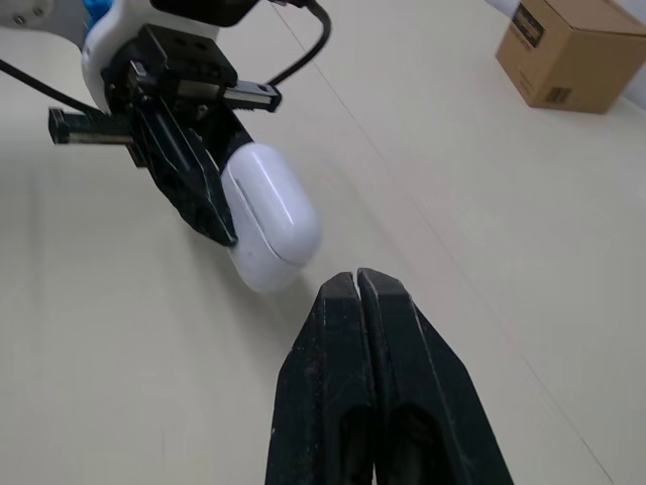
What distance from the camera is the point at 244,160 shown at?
145 millimetres

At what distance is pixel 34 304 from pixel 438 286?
267 mm

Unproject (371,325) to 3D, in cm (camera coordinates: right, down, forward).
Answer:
(0.8, 1.5, 7.1)

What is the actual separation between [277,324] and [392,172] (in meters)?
0.188

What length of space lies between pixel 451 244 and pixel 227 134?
8.16 inches

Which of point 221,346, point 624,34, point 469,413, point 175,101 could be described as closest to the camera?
point 469,413

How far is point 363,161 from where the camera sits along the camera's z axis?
1.215 feet

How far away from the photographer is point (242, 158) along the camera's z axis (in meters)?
0.146

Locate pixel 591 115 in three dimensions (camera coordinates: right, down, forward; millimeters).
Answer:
(328, -156, 480)

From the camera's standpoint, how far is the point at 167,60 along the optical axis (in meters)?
0.158

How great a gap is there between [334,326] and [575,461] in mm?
235

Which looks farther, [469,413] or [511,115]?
[511,115]

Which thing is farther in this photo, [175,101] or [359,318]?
[175,101]

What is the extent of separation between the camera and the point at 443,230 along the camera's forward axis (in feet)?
1.073

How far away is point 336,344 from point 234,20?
166 mm

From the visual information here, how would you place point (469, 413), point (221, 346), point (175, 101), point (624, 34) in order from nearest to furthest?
point (469, 413)
point (175, 101)
point (221, 346)
point (624, 34)

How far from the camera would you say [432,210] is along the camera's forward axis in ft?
1.116

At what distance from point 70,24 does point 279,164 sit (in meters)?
0.150

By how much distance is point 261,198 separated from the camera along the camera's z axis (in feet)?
0.440

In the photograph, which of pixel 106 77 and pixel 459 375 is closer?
pixel 459 375

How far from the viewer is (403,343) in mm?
66

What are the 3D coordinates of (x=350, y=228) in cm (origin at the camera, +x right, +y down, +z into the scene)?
(2.1, -1.1, 31.4)

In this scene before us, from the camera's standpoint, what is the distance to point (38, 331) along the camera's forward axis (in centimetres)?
23.0
